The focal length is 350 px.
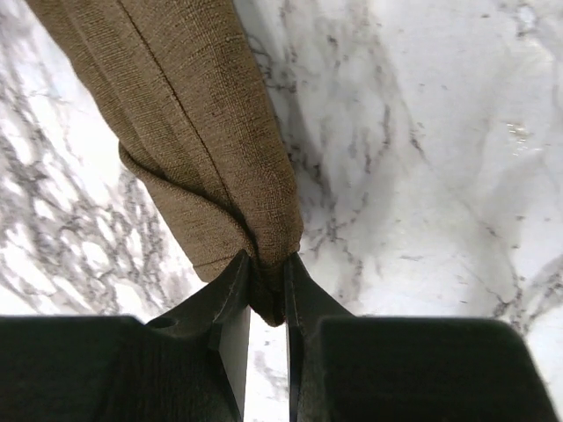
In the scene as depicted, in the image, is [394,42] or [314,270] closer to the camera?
[394,42]

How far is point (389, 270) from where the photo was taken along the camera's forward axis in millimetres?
177

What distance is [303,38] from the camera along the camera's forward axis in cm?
12.7

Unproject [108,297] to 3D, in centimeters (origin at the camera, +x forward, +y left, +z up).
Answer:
(27.9, 14.3, -6.7)

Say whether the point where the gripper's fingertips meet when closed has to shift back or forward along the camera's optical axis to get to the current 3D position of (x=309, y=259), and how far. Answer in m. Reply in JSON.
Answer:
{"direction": "forward", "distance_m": 0.040}

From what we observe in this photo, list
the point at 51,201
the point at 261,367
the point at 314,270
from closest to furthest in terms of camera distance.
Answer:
the point at 314,270 < the point at 51,201 < the point at 261,367

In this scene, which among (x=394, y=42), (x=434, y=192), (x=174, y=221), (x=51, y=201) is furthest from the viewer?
(x=51, y=201)

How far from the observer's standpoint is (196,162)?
149mm

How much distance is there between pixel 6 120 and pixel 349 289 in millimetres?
220

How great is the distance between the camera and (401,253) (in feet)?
0.553

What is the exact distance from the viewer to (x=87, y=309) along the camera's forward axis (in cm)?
30.3

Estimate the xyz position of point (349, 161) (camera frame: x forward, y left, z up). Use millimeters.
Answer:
(149, -28, 23)

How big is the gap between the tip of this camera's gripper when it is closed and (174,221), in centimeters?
5.4

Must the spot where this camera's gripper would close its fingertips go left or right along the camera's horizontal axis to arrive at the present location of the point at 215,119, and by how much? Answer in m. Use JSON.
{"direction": "left", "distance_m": 0.019}

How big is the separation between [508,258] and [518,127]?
6.2 cm

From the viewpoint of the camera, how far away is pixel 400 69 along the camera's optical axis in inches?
4.85

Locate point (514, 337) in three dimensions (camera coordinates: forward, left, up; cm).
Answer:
(3.2, -2.2, -1.2)

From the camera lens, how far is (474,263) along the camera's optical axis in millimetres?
160

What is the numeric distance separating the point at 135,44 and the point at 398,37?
0.098m

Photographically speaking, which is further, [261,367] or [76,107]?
[261,367]

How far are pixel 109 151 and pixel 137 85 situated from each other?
6.2cm

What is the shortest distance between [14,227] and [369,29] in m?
0.286

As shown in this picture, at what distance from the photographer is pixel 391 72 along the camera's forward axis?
0.409ft

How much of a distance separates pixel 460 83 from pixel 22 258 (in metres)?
0.339

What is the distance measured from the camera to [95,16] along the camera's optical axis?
0.440 ft

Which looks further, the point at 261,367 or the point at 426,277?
the point at 261,367

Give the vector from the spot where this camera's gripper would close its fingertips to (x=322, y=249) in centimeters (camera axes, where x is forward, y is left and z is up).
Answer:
(3.3, -2.7, 0.1)
